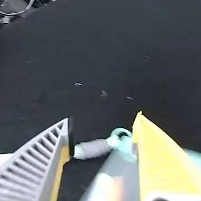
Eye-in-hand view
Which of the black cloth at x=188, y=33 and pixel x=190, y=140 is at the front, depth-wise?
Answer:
pixel x=190, y=140
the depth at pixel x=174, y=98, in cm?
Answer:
roughly 35cm
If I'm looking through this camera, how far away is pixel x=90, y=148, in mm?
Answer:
roughly 331mm
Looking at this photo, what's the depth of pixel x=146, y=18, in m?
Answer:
roughly 0.47m
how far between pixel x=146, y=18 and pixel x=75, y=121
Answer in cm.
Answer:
roughly 23cm
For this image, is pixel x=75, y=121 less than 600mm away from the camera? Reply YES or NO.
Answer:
YES
